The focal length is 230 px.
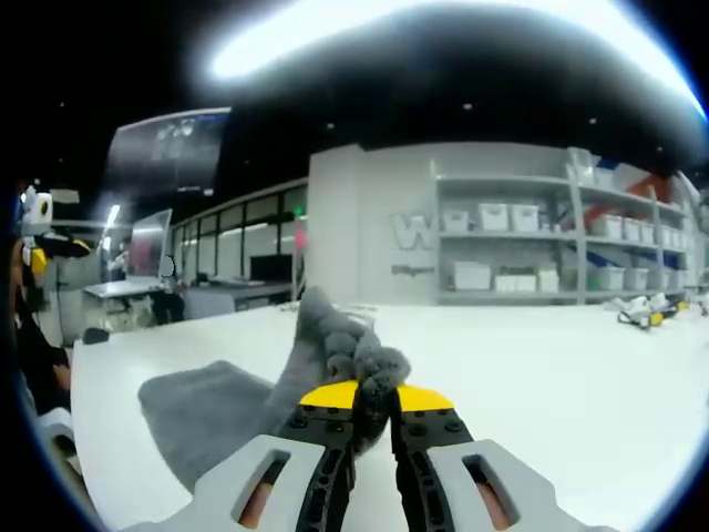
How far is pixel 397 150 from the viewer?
9.328 feet

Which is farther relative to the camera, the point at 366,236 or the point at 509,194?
the point at 366,236

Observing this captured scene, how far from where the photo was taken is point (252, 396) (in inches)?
8.74

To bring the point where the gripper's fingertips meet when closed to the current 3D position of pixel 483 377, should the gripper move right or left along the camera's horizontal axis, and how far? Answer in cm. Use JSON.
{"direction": "right", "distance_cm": 17.2}

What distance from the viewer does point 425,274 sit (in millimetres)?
2729

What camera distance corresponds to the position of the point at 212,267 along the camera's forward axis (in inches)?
178.97

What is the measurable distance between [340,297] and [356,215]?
3.350 ft

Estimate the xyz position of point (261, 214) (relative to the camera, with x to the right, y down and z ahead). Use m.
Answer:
(-2.058, -1.195, 4.098)

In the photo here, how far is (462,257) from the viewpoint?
258.4cm

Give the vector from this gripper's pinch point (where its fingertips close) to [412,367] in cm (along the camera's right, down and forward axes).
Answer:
(6.5, 10.4, 26.1)

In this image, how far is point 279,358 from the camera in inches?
16.58

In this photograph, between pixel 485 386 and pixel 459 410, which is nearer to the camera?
pixel 459 410

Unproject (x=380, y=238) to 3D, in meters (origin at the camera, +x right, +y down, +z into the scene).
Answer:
(0.142, -0.470, 2.913)

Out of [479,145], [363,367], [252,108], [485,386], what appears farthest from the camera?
[479,145]

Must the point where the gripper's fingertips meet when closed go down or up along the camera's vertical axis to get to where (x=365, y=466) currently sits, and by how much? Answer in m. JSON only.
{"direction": "down", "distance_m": 0.112}

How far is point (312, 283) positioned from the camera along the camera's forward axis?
9.700 feet

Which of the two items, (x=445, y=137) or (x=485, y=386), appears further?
(x=445, y=137)

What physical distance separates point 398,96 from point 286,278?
109.60 inches

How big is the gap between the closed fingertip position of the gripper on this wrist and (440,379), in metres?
0.252

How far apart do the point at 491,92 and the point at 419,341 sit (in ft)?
8.623

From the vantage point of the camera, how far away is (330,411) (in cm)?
8.3

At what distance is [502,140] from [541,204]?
954 millimetres

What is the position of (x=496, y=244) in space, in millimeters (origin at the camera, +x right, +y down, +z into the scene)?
(1478, -374, 2438)

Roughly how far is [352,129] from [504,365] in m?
3.191

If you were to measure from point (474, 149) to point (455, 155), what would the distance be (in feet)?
0.927

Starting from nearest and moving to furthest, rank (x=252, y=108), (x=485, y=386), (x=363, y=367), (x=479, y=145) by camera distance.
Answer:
(x=363, y=367) → (x=485, y=386) → (x=252, y=108) → (x=479, y=145)

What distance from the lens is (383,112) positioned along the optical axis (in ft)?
7.741
